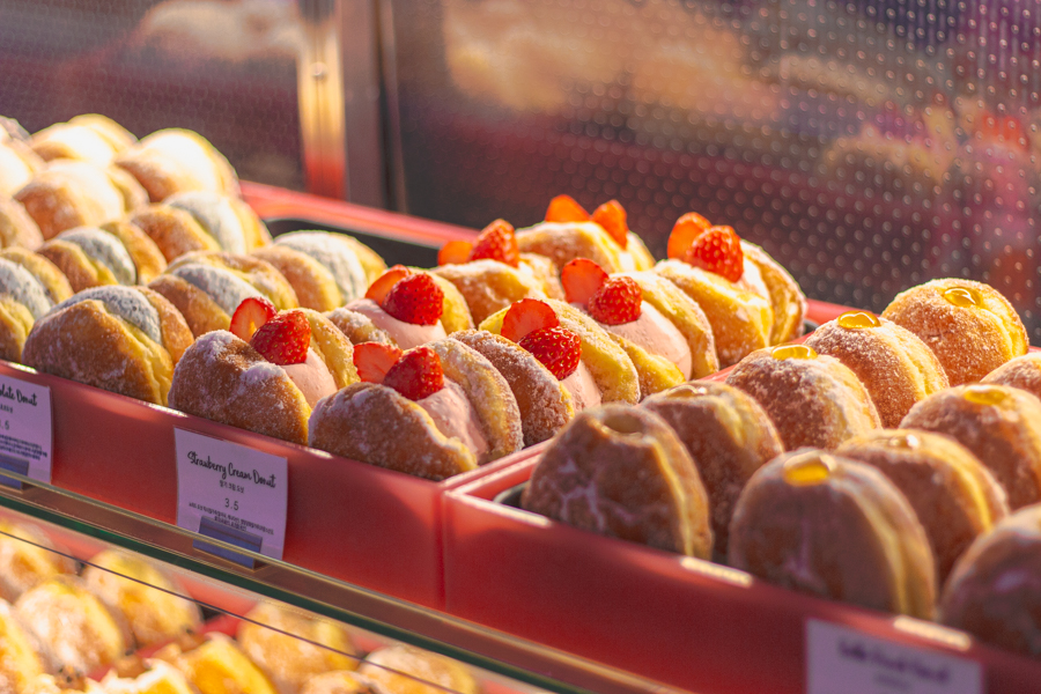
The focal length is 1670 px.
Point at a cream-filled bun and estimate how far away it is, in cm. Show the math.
Pixel: (111, 341)
Edge pixels: (27, 338), (187, 345)
Size in pixels = sqrt((187 - 27)^2 + (345 - 338)^2) = 160 px
Actual size ≈ 9.2 cm
Distance = focal length * actual size / size in pixels = 1670 * 9.2 / 160 = 96.0 cm
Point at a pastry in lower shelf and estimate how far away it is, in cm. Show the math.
Pixel: (833, 533)
Edge pixels: (743, 494), (935, 580)
Size in pixels = sqrt((935 - 743)^2 + (580 - 494)^2) = 210 px
Actual size ≈ 8.7 cm
Distance = focal length * actual size / size in pixels = 1670 * 8.7 / 210 = 69.2 cm
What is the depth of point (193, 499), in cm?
86.8
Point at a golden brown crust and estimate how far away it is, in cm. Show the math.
Pixel: (624, 481)
Edge pixels: (545, 451), (707, 516)
Size in pixels = sqrt((707 - 545)^2 + (516 - 451)^2) = 175 px
Actual size ≈ 7.8 cm
Distance = focal length * actual size / size in pixels = 1670 * 7.8 / 175 = 74.4 cm
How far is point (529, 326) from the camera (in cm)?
90.6
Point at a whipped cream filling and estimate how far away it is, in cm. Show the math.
Pixel: (122, 307)
Edge pixels: (71, 296), (159, 319)
Size in pixels = sqrt((159 - 71)^2 + (319 - 296)^2) = 91 px
Actual size ≈ 5.3 cm
Distance = focal length * actual size / size in pixels = 1670 * 5.3 / 91 = 97.3 cm
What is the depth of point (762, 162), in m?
1.173
